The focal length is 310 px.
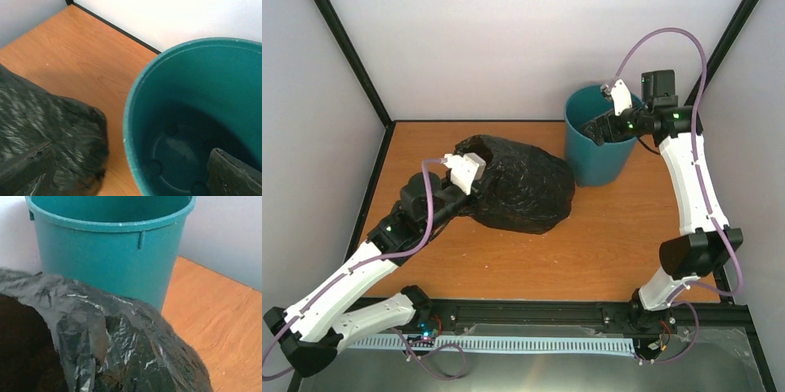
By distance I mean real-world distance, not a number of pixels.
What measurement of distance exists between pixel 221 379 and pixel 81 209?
381 mm

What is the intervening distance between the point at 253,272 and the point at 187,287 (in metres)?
0.183

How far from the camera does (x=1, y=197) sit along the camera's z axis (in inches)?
23.22

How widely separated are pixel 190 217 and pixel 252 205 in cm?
16.1

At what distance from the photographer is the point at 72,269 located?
1.368ft

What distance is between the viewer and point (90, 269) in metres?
0.408

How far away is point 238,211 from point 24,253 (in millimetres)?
506

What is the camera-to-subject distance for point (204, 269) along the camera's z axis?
0.812m

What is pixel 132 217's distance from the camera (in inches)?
23.11

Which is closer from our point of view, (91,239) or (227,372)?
(91,239)

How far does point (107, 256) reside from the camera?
1.288 ft

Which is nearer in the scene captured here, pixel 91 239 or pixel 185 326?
pixel 91 239

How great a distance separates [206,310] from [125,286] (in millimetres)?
307

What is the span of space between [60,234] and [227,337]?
392 mm

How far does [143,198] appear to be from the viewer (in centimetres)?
56.1

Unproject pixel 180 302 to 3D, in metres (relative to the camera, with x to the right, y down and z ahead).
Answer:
(0.104, 0.018, 0.701)

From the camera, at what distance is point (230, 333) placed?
636 mm

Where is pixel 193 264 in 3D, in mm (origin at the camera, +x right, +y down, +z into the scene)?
(155, -76, 829)

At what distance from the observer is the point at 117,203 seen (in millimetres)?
582

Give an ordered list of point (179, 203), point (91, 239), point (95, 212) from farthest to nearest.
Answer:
point (95, 212) → point (179, 203) → point (91, 239)

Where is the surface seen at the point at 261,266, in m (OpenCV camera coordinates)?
(0.303, -0.067, 0.790)

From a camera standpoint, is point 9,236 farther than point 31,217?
Yes

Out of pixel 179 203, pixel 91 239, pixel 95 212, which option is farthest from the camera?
pixel 95 212
